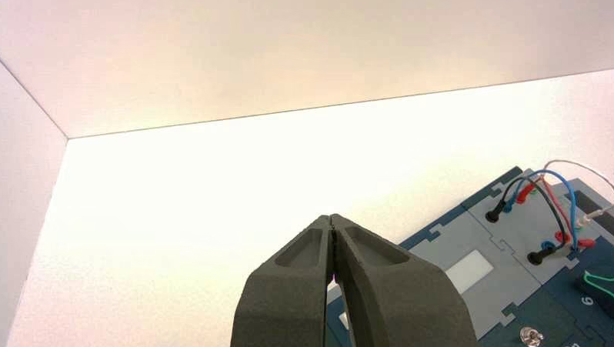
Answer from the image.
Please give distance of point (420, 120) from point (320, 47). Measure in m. 0.212 m
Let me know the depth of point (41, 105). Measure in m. 0.487 m
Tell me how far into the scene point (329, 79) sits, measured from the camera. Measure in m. 0.535 m
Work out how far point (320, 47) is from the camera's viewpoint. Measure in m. 0.483 m
